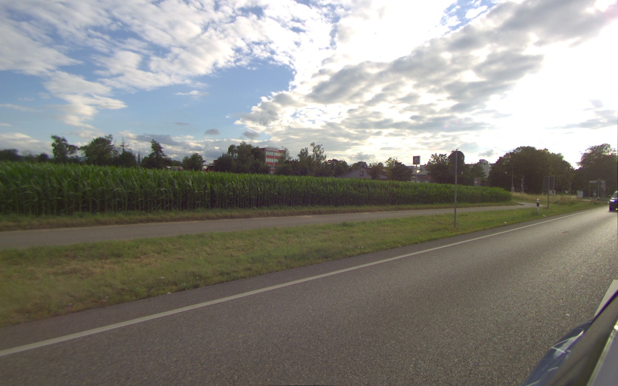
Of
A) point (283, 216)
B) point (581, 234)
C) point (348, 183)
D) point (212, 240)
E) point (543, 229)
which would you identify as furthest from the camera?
point (348, 183)

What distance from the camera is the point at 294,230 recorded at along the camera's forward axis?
11.5m

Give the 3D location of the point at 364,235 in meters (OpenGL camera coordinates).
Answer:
(1.99, -1.50, -10.72)

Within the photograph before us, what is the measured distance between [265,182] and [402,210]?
10499 millimetres

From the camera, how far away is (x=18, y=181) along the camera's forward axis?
10.5m

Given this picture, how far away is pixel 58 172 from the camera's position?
12138mm

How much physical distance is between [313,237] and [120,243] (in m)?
5.58

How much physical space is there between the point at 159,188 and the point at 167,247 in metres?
5.46

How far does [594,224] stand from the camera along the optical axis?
14440 mm

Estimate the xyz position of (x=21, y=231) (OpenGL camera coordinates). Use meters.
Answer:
(-8.35, -1.20, -9.42)

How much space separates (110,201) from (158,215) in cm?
172

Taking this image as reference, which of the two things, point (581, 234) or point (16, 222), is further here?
point (581, 234)

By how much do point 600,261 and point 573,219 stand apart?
12978mm

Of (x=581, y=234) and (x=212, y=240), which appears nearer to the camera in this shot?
(x=212, y=240)

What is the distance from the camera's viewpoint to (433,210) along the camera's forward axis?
2358 centimetres

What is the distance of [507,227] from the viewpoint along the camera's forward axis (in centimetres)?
1321

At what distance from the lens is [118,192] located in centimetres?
1216

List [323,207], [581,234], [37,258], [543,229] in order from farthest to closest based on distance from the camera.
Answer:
[323,207]
[543,229]
[581,234]
[37,258]

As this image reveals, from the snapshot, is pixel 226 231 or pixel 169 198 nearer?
pixel 226 231

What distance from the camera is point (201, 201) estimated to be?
14.6 metres

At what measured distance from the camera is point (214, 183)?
15.4 metres

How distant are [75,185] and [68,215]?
1285 millimetres

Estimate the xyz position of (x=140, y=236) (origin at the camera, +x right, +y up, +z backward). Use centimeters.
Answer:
(-485, -134, -942)
